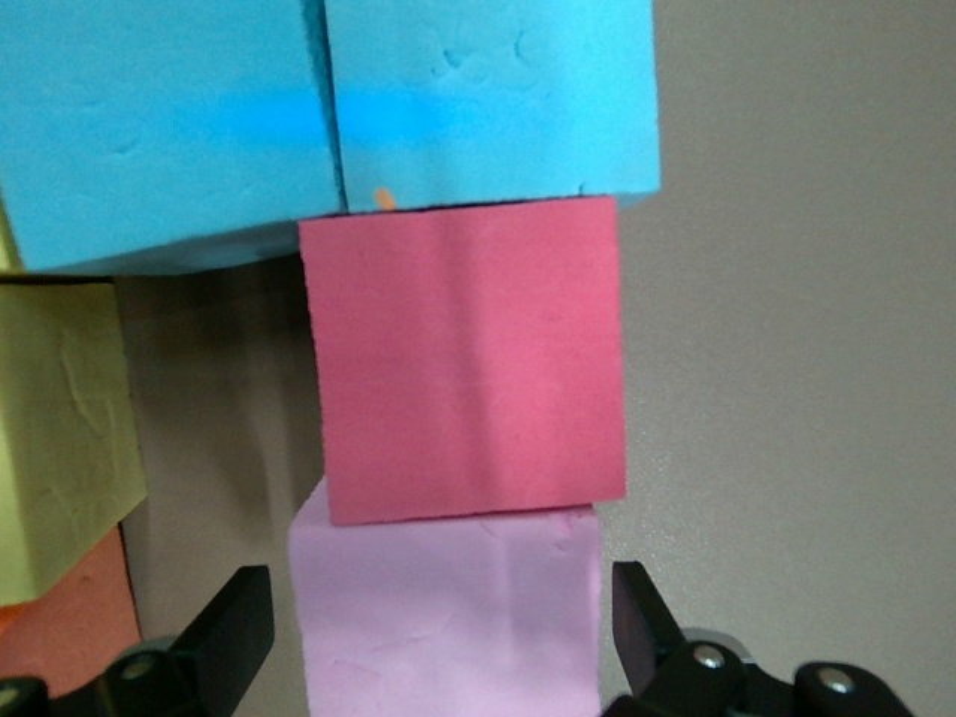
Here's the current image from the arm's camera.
[request] Sideways, where's the red block at (466, 351) compared to the fingertips?
[reply] Best guess: 0.3 inches right.
[request] How much up or down, in end-effector terms, separates the jaws' aim from the red block at (466, 351)?
[reply] Nudge it 2.6 inches up.
[request] Can you tell me the distance from the gripper's fingers to the pink block at (450, 613)?
[reply] That's about 1.9 inches.
[request] please estimate depth for the red block at (466, 351)
[reply] Looks like 4.3 inches.
